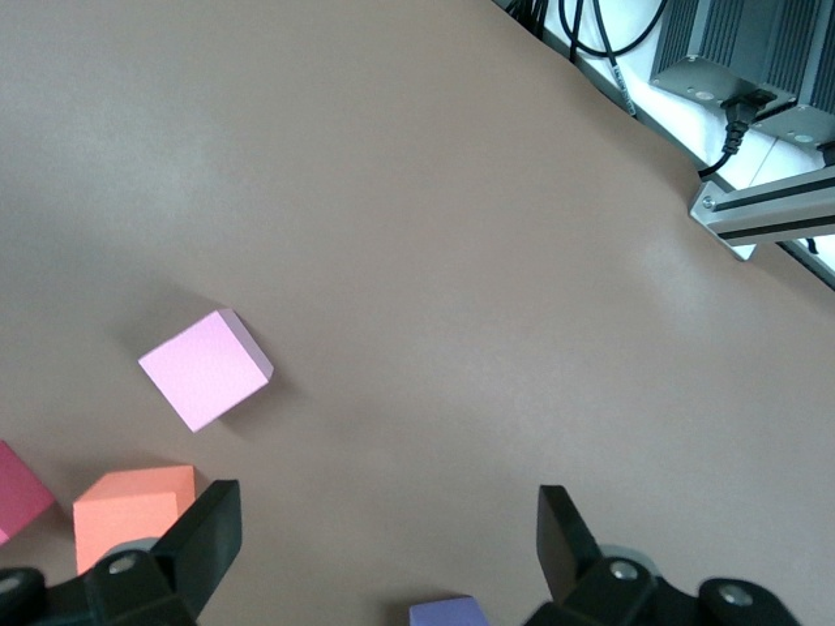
### What distance is the orange block at (135,505) from the camera at?
approximately 33.4 centimeters

### How far must you still advance to be level with the purple block at (210,368)?
approximately 17.6 centimeters

### Lateral offset, tool tip to the purple block at (210,368)?
left: 13.2 centimeters

### I'm aiming for the orange block at (135,505): left or right from here?
left

### How should the TCP move vertically in its camera image, up or down, to point straight at the purple block at (210,368)?
up

